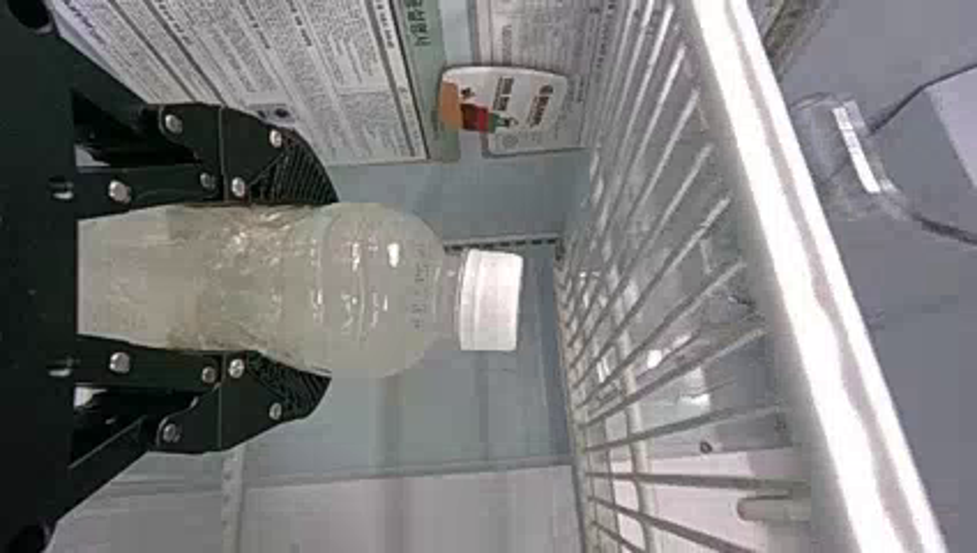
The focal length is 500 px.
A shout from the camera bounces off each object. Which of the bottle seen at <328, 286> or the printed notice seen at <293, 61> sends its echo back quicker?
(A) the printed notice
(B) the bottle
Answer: (B) the bottle
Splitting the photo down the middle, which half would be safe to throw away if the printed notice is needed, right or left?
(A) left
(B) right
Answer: (B) right
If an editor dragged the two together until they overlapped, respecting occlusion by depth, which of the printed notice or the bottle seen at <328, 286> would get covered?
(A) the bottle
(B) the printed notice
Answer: (B) the printed notice
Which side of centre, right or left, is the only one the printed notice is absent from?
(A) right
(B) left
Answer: (A) right
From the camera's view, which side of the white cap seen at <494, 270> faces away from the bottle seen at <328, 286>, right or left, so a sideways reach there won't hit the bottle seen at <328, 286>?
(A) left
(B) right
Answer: (B) right
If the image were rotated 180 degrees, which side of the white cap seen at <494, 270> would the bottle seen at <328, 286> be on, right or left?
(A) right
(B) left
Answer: (A) right
